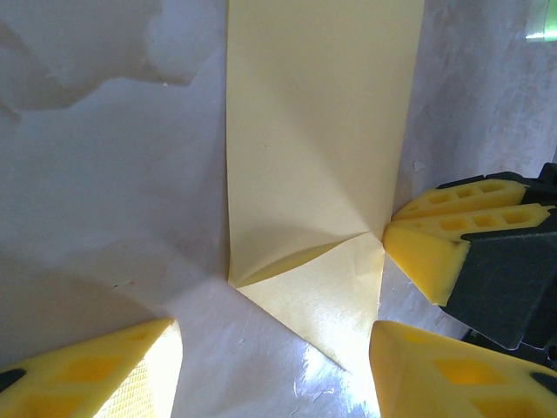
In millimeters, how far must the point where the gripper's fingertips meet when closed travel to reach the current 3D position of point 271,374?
48

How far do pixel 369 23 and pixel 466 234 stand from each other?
8.9 centimetres

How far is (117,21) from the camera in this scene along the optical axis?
0.216ft

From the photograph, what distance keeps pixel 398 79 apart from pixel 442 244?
0.232ft

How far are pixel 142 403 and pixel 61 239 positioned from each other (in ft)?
0.122

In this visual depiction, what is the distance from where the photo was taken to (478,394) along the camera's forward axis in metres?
0.058

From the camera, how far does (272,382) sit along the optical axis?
135mm

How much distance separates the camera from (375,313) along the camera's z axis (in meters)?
0.186

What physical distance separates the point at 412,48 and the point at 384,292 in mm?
121

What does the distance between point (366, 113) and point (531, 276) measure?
8.9 centimetres

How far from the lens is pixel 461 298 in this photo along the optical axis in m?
0.142

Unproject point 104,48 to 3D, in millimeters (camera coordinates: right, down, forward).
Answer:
(-33, -32, 65)

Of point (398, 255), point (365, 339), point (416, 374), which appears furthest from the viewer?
point (365, 339)

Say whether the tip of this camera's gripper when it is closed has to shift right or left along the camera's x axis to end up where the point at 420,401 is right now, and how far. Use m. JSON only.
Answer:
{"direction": "right", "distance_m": 0.027}

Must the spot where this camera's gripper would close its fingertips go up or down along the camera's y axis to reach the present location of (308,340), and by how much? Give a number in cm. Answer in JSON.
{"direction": "down", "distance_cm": 2.0}

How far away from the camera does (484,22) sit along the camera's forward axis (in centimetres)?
19.0

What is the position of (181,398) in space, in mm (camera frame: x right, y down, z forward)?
(-28, 56, 103)

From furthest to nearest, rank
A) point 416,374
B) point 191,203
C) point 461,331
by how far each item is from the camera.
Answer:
1. point 461,331
2. point 191,203
3. point 416,374

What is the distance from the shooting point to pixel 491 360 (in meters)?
0.069

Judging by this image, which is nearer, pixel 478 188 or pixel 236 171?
pixel 236 171

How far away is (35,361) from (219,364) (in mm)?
56

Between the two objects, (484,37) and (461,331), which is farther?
(461,331)

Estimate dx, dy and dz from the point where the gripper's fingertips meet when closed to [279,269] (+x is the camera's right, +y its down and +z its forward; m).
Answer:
(0.002, -0.014, 0.025)

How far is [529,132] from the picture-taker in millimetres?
340

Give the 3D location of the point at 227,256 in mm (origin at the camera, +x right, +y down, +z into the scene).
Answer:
(-13, 13, 101)

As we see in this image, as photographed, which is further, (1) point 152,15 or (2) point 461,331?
(2) point 461,331

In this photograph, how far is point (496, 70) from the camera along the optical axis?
0.737ft
